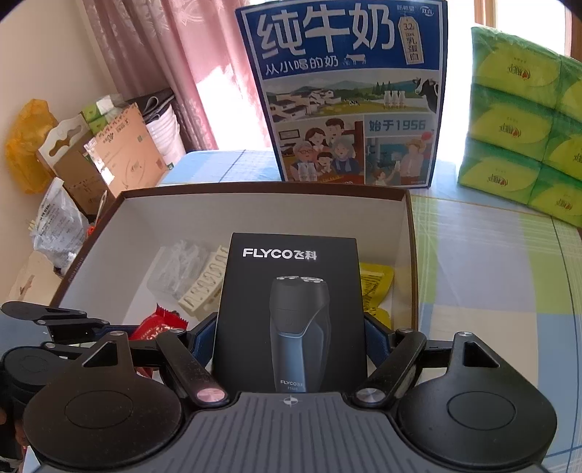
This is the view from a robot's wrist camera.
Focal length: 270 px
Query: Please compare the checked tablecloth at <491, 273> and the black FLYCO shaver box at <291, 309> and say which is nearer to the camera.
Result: the black FLYCO shaver box
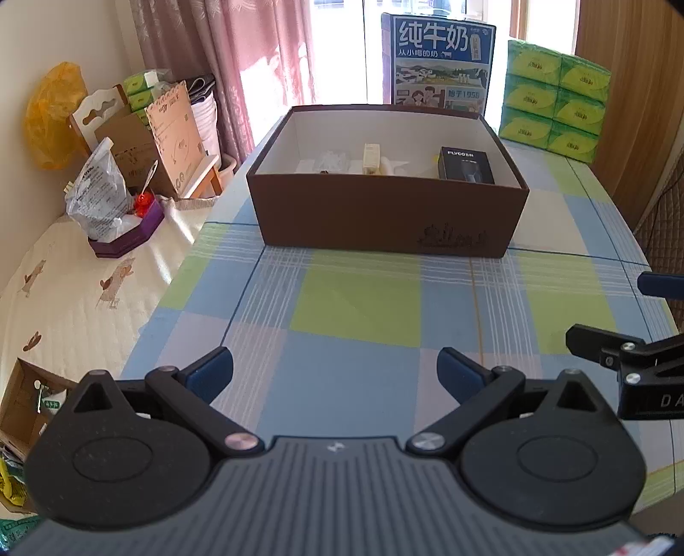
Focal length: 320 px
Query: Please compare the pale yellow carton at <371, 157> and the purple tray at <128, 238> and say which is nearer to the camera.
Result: the pale yellow carton
